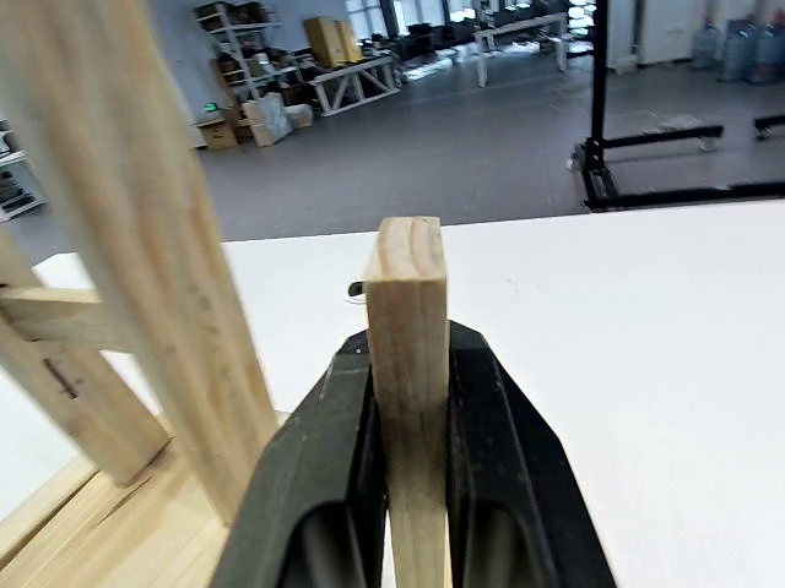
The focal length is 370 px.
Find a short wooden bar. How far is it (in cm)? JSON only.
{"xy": [407, 366], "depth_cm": 6.4}
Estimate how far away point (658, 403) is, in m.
0.22
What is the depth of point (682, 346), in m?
0.25
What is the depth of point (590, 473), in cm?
19.7
